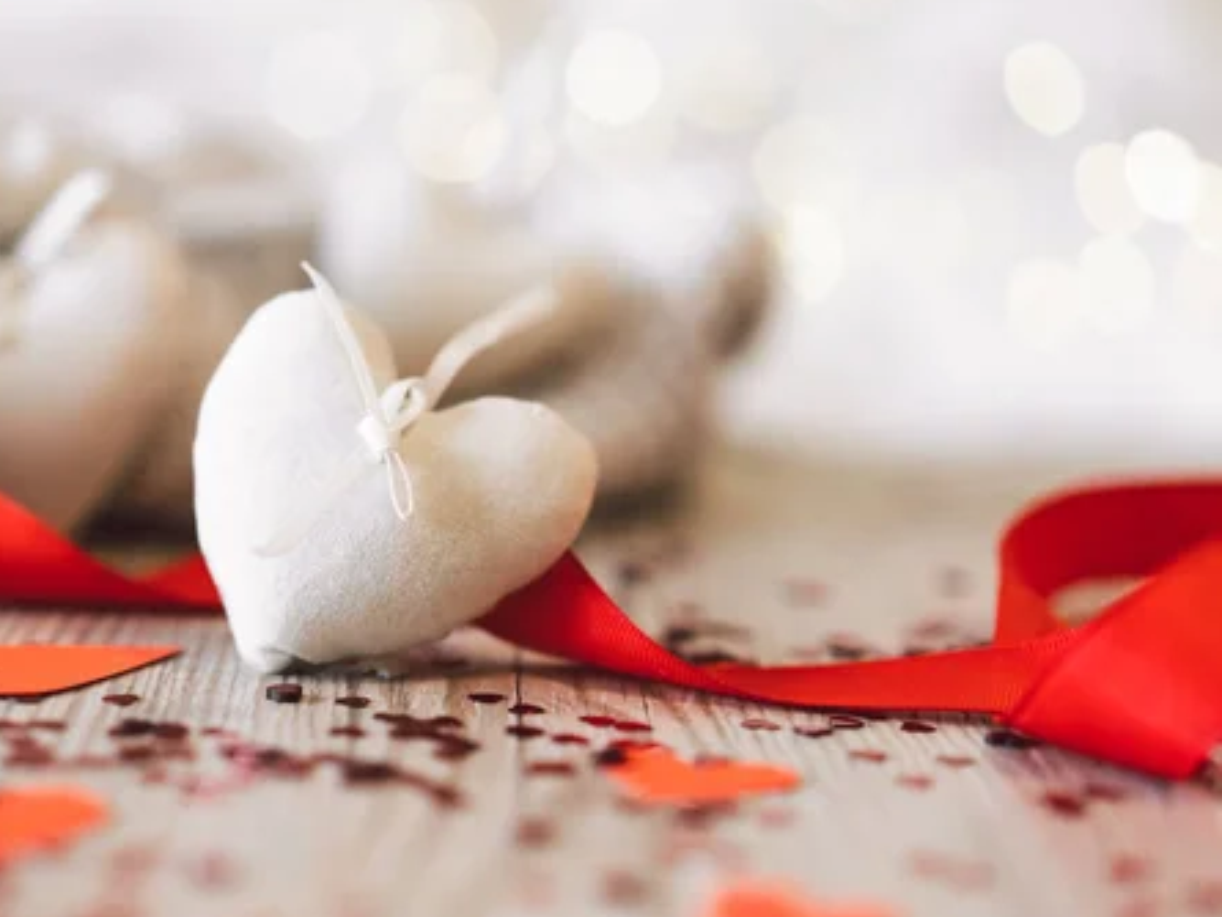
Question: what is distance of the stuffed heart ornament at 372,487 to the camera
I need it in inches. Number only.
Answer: 16.3

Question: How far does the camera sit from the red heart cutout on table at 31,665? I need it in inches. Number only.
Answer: 16.7

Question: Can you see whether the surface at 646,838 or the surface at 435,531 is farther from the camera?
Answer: surface at 435,531

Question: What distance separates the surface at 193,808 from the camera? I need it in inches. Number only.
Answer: 14.2

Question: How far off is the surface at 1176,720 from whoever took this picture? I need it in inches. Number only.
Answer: 15.4

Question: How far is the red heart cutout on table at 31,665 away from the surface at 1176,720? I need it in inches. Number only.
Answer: 7.2

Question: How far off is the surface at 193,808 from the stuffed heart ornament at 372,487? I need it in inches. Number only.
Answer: 2.9

